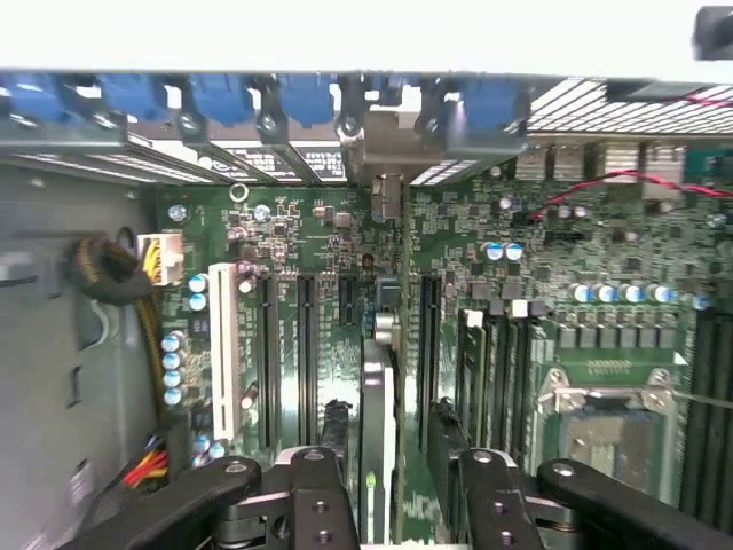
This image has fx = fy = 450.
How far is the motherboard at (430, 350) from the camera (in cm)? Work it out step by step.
True size ~ 27.0 cm
Endpoints: (170, 377), (696, 324)
Size in the image = sqrt((696 - 170)**2 + (377 - 324)**2) = 529 px
Distance from the camera = focal length * true size / size in the image = 450 * 27.0 / 529 = 23.0 cm
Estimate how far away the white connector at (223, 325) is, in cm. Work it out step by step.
True size ~ 8.6 cm
Endpoints: (222, 263), (227, 439)
Size in the image = sqrt((227 - 222)**2 + (439 - 263)**2) = 176 px
Distance from the camera = focal length * true size / size in the image = 450 * 8.6 / 176 = 22.0 cm
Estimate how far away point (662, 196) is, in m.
0.20
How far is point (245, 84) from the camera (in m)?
0.10
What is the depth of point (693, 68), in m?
0.07
